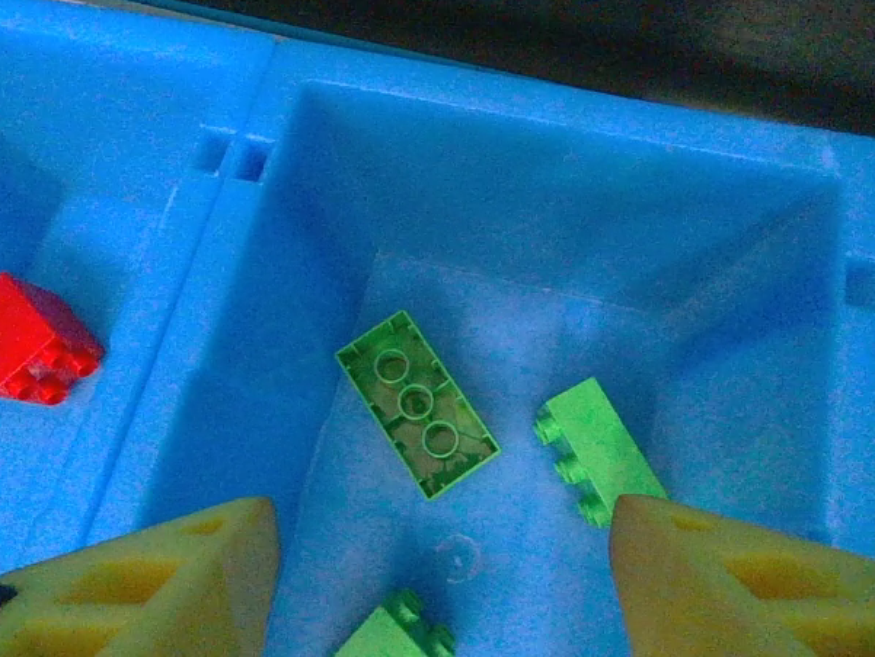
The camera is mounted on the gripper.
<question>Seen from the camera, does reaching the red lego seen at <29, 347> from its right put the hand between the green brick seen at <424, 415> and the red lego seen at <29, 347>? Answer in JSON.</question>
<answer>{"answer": "yes"}</answer>
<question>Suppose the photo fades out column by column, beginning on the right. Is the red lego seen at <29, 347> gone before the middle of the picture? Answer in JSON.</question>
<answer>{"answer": "no"}</answer>
